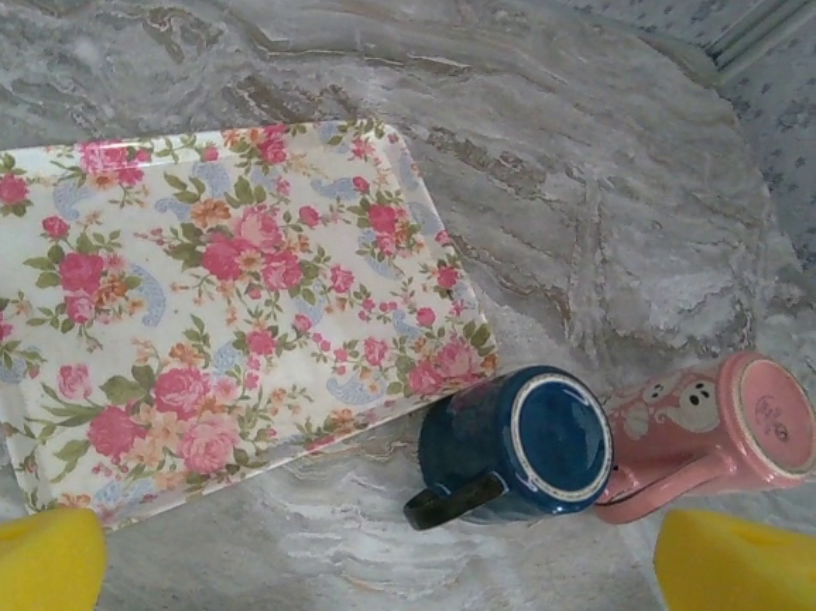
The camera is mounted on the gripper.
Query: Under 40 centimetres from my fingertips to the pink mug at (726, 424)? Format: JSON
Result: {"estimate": true}
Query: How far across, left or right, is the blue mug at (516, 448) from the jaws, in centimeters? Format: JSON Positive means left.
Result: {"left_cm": -7}
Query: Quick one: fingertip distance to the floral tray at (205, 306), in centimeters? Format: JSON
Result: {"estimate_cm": 26}
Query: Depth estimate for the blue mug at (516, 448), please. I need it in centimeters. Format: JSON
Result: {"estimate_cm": 29}
